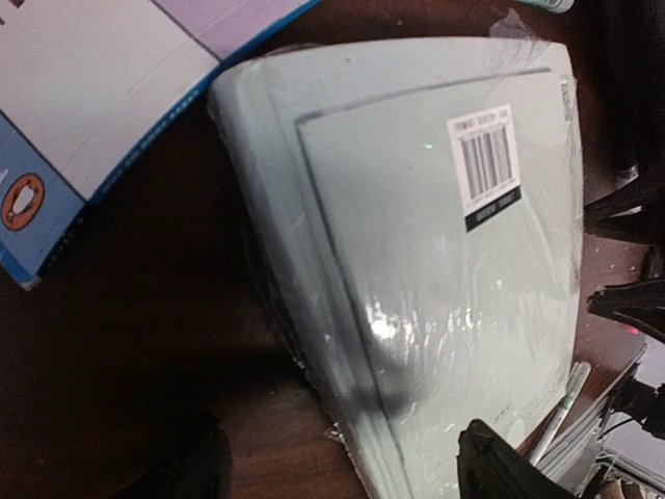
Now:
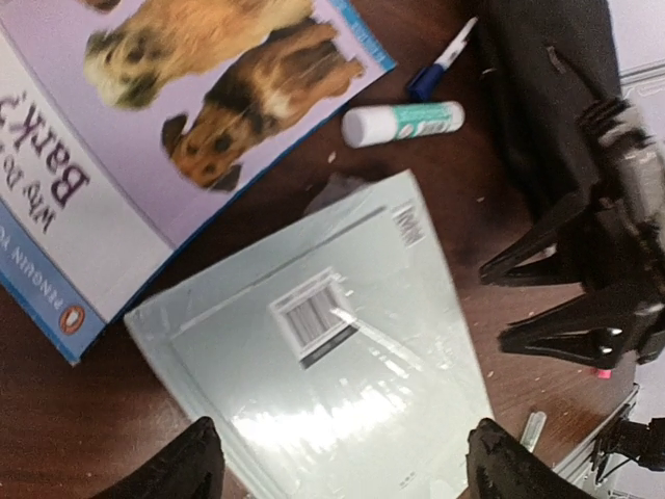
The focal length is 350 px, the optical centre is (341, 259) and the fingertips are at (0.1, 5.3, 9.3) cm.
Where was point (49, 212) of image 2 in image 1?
out of view
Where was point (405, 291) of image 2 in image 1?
[557, 171]
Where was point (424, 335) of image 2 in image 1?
[562, 234]
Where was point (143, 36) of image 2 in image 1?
out of view
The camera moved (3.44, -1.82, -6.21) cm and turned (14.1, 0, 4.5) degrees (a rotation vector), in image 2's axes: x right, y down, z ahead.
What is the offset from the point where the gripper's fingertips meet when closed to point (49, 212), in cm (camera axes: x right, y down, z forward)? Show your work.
Match in image 1: out of view, so can't triangulate
Depth ~ 10.3 cm
Right of the camera ~ -11.4 cm
Down from the camera ~ -1.8 cm
Offset = (right, down, depth) - fingertips = (-11.4, -1.8, 10.3) - (0.1, 5.3, 9.3) = (-11.5, -7.1, 1.0) cm
Would the fingertips close on that exact spot? no
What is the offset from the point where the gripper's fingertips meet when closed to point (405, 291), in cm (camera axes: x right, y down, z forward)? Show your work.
Match in image 1: (557, 171)
Lens distortion: too large to triangulate
Depth ~ 17.2 cm
Right of the camera = (x - centre x) * depth / focal length = (405 - 341) * 17.2 / 350 = 3.1 cm
Down from the camera = (y - centre y) * depth / focal length = (291 - 259) * 17.2 / 350 = 1.6 cm
Offset = (right, down, depth) - fingertips = (3.1, 1.6, 17.2) - (0.1, 5.3, 9.3) = (3.0, -3.7, 7.9) cm
Would the fingertips close on that exact spot? no
